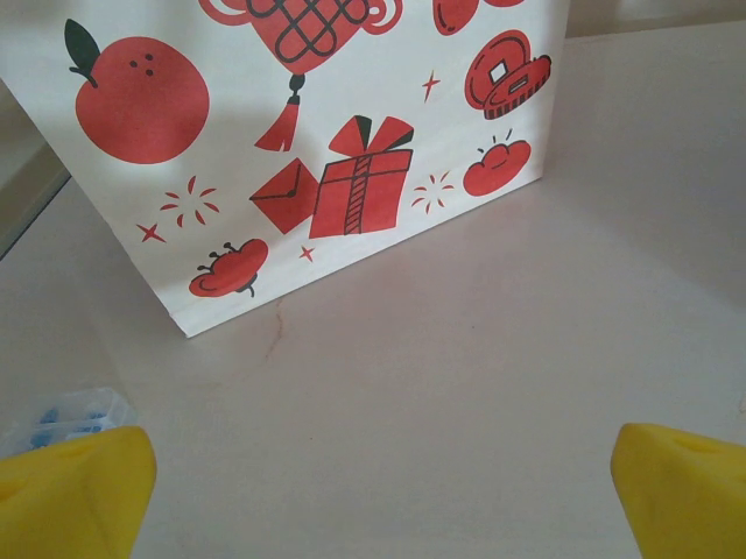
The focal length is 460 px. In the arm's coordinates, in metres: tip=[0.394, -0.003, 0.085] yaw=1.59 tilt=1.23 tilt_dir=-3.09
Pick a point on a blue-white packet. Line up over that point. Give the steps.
Blue-white packet: pixel (70, 412)
Spot straight below the gripper: (402, 547)
Offset right in the picture ≈ -0.129 m
Offset up in the picture ≈ 0.048 m
Picture right, in the arm's axes = (cos(yaw), sin(yaw)) = (cos(1.59), sin(1.59)) = (-0.019, 1.000)
Picture up, in the arm's axes = (-sin(yaw), cos(yaw)) = (-1.000, -0.019)
Move = offset right × picture right + offset up × picture up = -0.129 × (-0.019, 1.000) + 0.048 × (-1.000, -0.019) = (-0.046, -0.130) m
Target = tip + move = (0.394, -0.003) + (-0.046, -0.130) = (0.348, -0.133) m
Distance to move = √((-0.046)² + (-0.130)²) = 0.138 m
Lined up before moving (within 0.02 m)? 0.138 ≥ 0.02, so no
